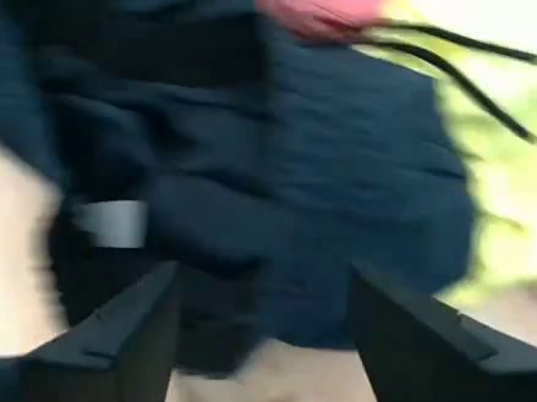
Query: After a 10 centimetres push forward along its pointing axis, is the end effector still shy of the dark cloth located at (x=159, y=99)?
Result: yes
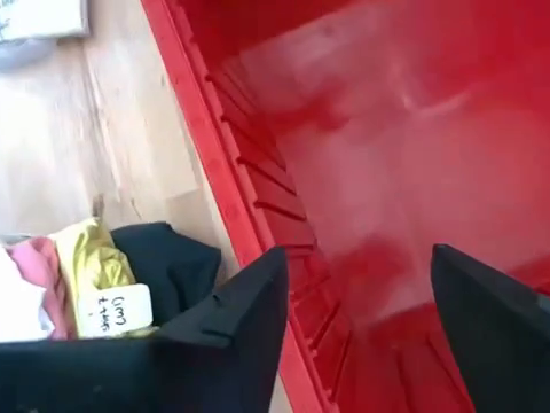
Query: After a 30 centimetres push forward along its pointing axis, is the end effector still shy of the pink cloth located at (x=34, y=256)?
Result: no
